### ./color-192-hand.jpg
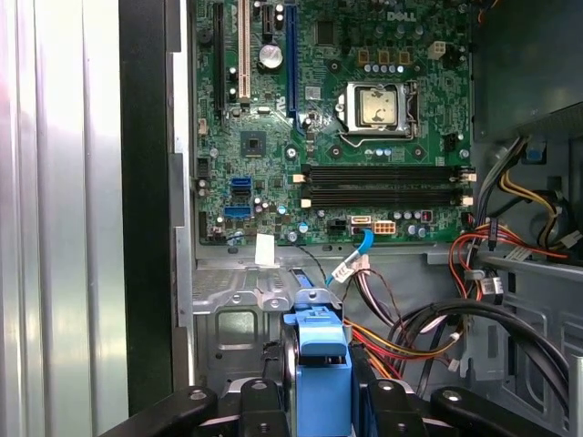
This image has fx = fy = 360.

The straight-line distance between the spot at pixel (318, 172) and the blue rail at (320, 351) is 19.8 cm.
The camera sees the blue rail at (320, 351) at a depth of 13.4 cm.
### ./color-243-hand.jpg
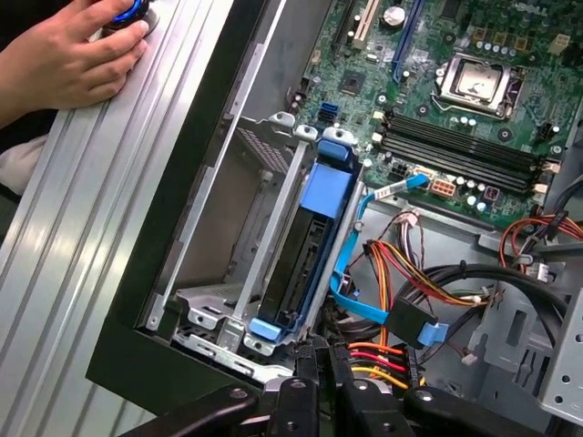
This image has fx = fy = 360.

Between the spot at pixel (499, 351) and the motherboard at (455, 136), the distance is 18.3 cm.
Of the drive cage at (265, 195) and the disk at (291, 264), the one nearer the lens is the disk.
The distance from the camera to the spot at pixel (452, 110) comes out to 33.5 cm.
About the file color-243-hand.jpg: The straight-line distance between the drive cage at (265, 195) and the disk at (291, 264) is 17.4 cm.
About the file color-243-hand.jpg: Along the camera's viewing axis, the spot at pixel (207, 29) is 40.6 cm out.
